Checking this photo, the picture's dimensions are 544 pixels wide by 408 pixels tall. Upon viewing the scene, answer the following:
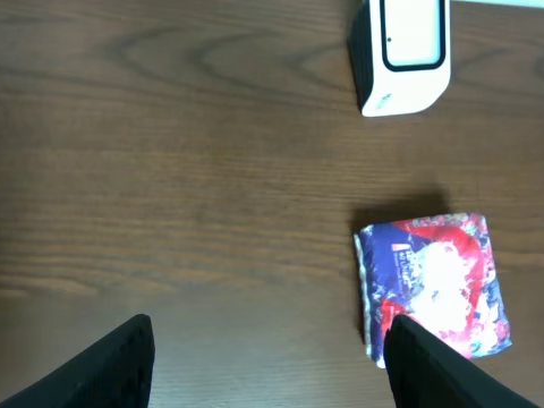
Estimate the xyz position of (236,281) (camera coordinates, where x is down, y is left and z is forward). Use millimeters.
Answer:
(80, 37, 378)

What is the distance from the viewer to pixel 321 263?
1.296ft

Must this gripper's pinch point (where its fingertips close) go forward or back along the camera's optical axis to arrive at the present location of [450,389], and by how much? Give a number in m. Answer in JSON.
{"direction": "back", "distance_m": 0.031}

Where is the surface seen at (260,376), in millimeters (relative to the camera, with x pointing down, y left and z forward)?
(172, 12, 366)

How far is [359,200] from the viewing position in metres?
0.415

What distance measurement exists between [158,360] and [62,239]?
5.95 inches

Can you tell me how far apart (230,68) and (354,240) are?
0.239 metres

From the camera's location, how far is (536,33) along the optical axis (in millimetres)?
498

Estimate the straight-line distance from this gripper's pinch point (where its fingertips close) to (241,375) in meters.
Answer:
0.302

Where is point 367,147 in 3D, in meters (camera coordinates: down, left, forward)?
(-0.065, -0.111, 0.428)

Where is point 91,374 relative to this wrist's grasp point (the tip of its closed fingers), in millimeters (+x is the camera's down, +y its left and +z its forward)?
(-3, 31, -30)

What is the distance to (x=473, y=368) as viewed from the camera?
0.218 feet

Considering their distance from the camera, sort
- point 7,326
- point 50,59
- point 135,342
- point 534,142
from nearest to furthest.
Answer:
1. point 135,342
2. point 7,326
3. point 50,59
4. point 534,142

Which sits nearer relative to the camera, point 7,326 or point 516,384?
point 7,326

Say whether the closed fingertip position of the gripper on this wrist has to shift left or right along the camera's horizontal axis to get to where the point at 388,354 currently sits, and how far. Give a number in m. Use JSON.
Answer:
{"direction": "right", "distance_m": 0.031}

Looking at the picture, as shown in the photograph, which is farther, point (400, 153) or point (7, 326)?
point (400, 153)

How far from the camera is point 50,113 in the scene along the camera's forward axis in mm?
379

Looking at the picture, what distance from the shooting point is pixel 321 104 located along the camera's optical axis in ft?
1.406

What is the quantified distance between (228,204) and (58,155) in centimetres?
18.0

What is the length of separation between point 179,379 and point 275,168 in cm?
23.5

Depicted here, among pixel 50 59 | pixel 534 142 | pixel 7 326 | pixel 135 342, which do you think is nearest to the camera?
pixel 135 342

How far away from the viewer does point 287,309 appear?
38.1 centimetres

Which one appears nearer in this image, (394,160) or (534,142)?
(394,160)

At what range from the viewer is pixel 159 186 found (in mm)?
384

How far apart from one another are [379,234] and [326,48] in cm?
23.8

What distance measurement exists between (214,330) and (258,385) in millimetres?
70

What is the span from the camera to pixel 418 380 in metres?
0.077
